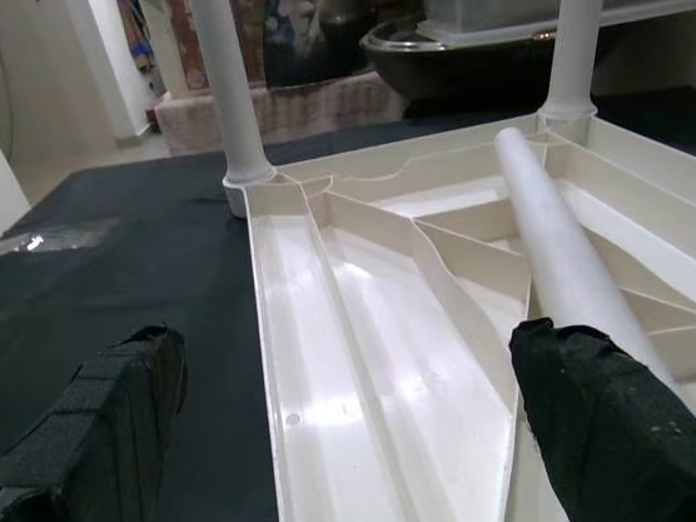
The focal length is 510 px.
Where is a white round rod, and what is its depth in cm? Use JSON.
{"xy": [563, 286], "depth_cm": 25.0}
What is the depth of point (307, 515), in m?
0.19
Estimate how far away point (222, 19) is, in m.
0.42
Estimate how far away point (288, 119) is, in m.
0.98
